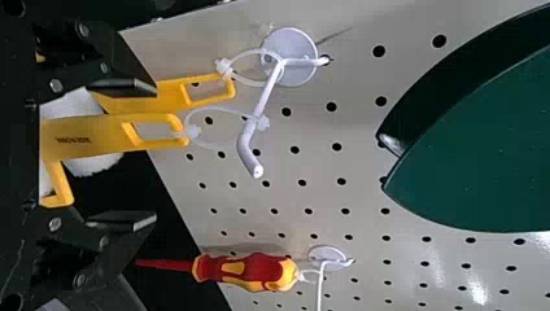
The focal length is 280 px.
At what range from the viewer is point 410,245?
8.64 inches

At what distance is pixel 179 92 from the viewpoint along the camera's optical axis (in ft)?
0.544

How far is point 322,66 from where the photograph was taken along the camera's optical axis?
16.2cm

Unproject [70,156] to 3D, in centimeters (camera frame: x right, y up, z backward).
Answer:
(-10.6, -0.1, -14.5)

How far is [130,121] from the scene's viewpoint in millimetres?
123

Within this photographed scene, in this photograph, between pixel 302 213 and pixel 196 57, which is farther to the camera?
pixel 302 213

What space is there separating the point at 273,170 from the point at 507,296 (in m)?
0.215

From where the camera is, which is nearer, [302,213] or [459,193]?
[459,193]

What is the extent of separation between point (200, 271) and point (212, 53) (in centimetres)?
19.9

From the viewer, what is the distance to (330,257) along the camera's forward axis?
0.247 metres

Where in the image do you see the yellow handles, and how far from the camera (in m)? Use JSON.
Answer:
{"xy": [110, 138], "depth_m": 0.131}

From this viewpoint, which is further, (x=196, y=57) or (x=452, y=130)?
(x=196, y=57)

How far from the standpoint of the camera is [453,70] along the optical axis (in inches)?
2.58

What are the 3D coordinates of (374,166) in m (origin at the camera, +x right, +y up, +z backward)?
(0.067, -0.008, -0.189)

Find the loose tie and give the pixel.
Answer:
(214, 110)

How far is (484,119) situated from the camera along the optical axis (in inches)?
2.39

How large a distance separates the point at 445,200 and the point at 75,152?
163mm

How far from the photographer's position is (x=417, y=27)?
5.55 inches
